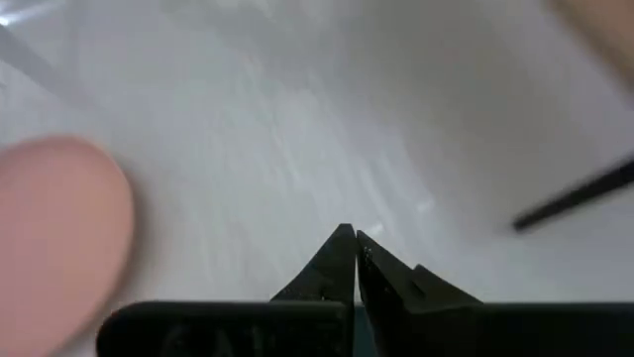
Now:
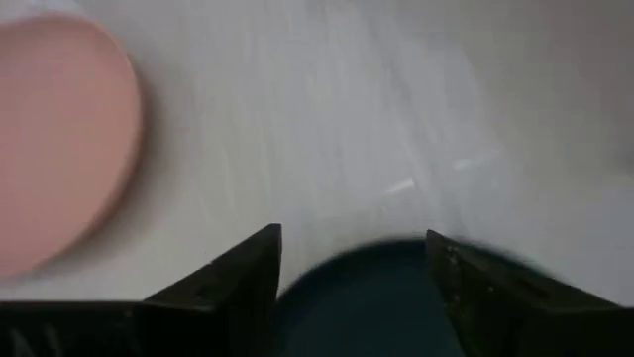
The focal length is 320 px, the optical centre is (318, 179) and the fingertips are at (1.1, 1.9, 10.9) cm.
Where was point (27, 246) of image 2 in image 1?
[29, 340]
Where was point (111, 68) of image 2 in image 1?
[103, 178]
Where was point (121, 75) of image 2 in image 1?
[113, 182]
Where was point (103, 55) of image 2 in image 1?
[96, 167]
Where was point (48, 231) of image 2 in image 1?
[50, 324]
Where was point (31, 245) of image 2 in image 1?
[33, 339]
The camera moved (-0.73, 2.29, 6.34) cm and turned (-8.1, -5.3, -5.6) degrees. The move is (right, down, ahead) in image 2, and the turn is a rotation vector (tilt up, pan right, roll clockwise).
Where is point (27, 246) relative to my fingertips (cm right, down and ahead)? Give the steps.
In image 1: (29, 340)
Lens distortion: small
Corrected for the turn = (29, 340) rotated by (8.1, 5.3, 5.6) degrees = (81, 254)
Parallax in x = 81 − 27 = 54 px
Pixels from centre = 81 − 318 = -237 px
Depth = (focal length × move right − pixels from centre × move ahead) / parallax = (320 × (-0.73) − (-237) × 6.34) / 54 = (-233.6 − (-1502.58)) / 54 = 1268.98 / 54 = 23.5 cm
Right of the camera ≈ -21.7 cm
Down from the camera ≈ 5.0 cm
From the fingertips = (right, down, depth) − fingertips = (-21.7, 5.0, 23.5) − (1.1, 1.9, 10.9) = (-22.8, 3.1, 12.6) cm
Would closing now pinch that exact spot? no
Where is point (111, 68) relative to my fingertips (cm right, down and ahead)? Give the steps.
In image 1: (103, 178)
Lens distortion: small
Corrected for the turn = (103, 178) rotated by (8.1, 5.3, 5.6) degrees = (144, 115)
Parallax in y = 115 − 68 = 47 px
Pixels from centre = 115 − 179 = -64 px
Depth = (focal length × move down − pixels from centre × move ahead) / parallax = (320 × 2.29 − (-64) × 6.34) / 47 = (732.8 − (-405.76)) / 47 = 1138.56 / 47 = 24.2 cm
Right of the camera ≈ -15.8 cm
Down from the camera ≈ -8.5 cm
From the fingertips = (right, down, depth) − fingertips = (-15.8, -8.5, 24.2) − (1.1, 1.9, 10.9) = (-16.9, -10.4, 13.3) cm
Would closing now pinch that exact spot? no
